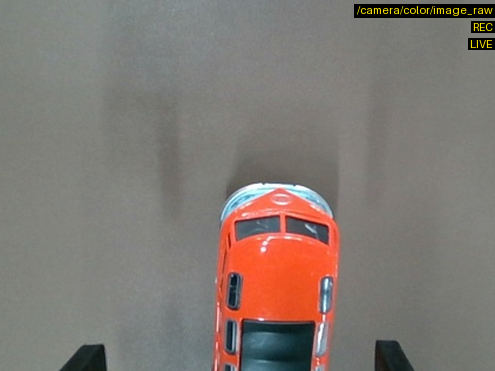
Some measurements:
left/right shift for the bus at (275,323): Right by 1.1 cm.
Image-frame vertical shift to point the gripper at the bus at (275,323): Up.
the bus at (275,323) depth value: 16.2 cm.
